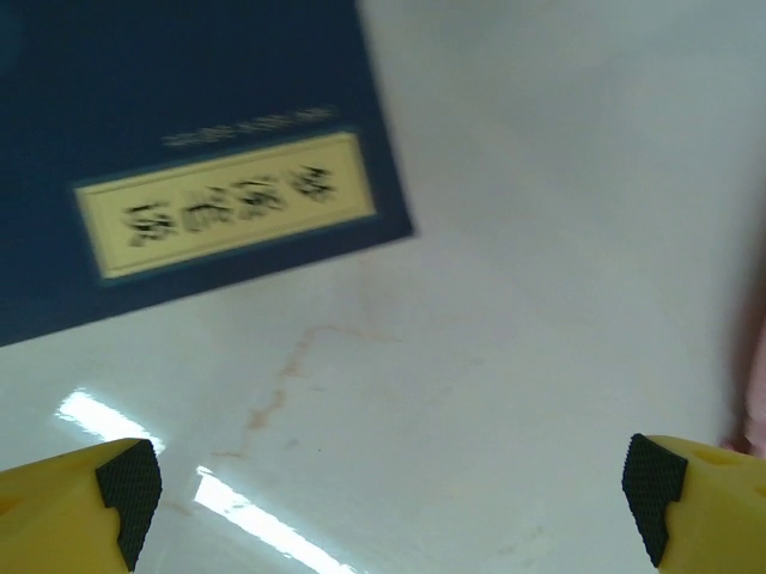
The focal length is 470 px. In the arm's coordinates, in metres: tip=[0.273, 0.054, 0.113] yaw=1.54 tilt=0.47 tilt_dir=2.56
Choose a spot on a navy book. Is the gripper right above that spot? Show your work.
Navy book: at (195, 146)
Going straight down, the gripper lands at: (329, 354)
Gap right in the image ≈ -0.046 m
Gap up in the image ≈ 0.078 m
Image right, in the arm's axes = (cos(yaw), sin(yaw)) = (cos(1.54), sin(1.54)) = (0.031, 1.000)
Image up, in the arm's axes = (-sin(yaw), cos(yaw)) = (-1.000, 0.031)
Move = gap right × image right + gap up × image up = -0.046 × (0.031, 1.000) + 0.078 × (-1.000, 0.031) = (-0.079, -0.044) m
New position = tip + move = (0.273, 0.054) + (-0.079, -0.044) = (0.194, 0.010) m
Length of the move = √((-0.079)² + (-0.044)²) = 0.090 m
Lined up (within 0.02 m)? 0.090 ≥ 0.02, so no
